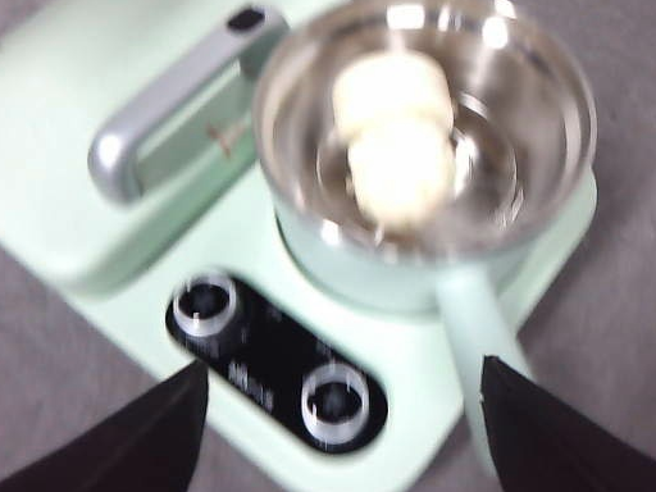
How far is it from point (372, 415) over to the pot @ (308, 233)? 9.9cm
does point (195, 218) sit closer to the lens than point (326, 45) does no
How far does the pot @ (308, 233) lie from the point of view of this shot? 25.7cm
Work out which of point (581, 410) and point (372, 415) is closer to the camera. point (372, 415)
